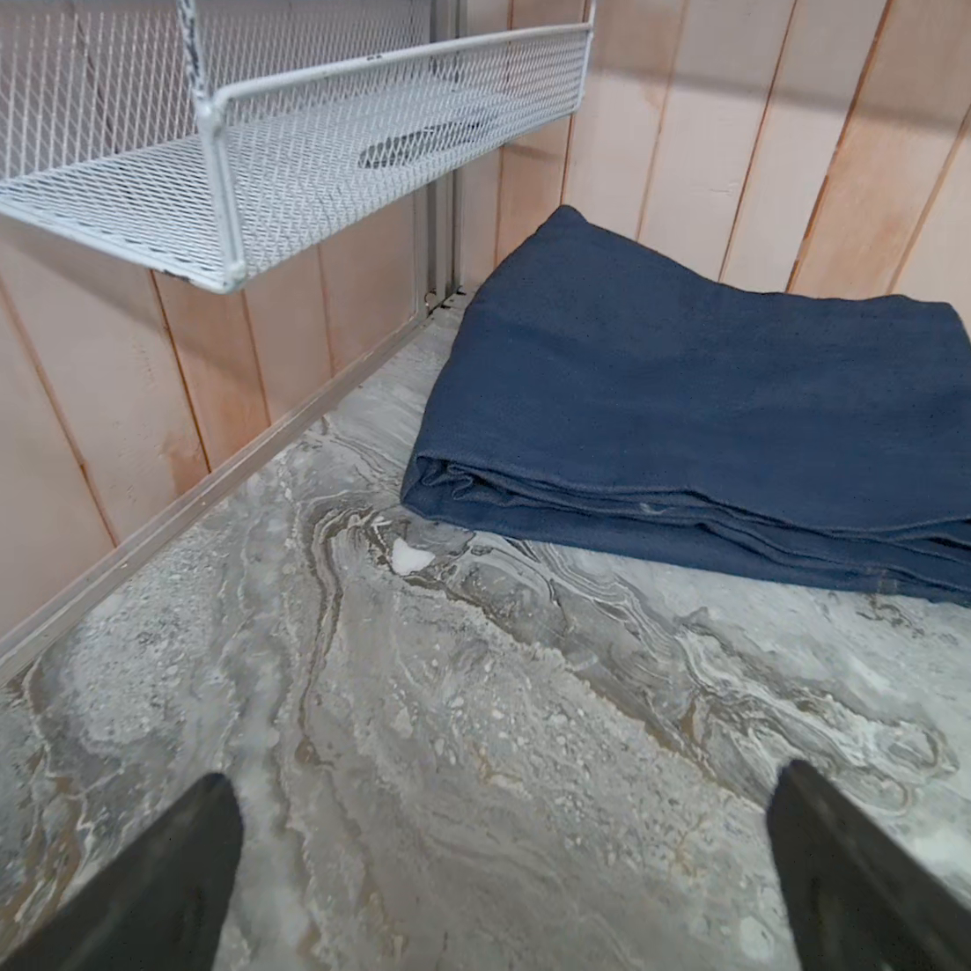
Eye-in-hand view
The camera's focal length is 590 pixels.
I need to move sideways to line up with the trousers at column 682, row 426, and the move is 10.8 cm to the right.
Counting only the direction the gripper points, the trousers are ahead of the jaw tips by 25.2 cm.
